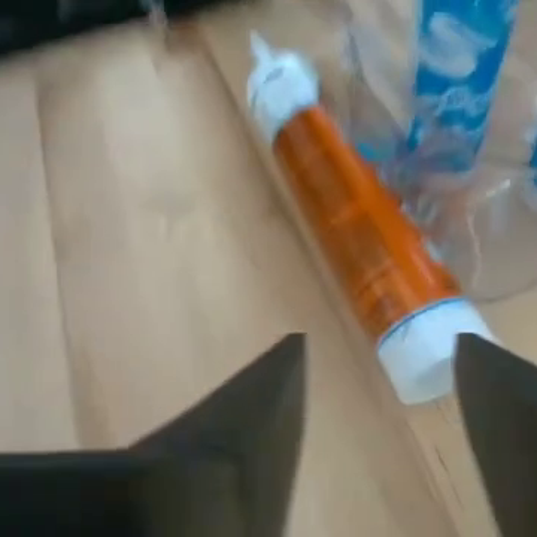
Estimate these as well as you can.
How far does the camera sit from the orange sealant tube at 413,312, in inches? -> 7.9
can u tell if the orange sealant tube at 413,312 is left or right of gripper -> right
